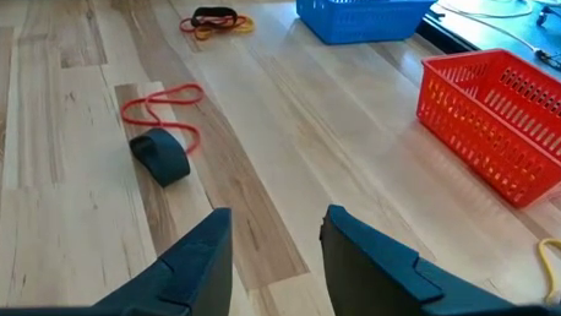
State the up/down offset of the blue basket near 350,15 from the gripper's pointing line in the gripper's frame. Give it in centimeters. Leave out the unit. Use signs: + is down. -4.9
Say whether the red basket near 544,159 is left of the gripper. No
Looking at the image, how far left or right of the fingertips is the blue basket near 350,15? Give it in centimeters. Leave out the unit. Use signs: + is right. 10.9
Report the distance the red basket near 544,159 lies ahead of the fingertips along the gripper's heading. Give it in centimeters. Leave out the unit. 16.0
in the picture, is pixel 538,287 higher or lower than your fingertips Lower
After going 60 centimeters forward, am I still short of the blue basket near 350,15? No
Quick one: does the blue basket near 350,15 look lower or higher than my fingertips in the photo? Higher
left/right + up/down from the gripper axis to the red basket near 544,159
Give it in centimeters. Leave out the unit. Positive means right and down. [19.7, 4.2]
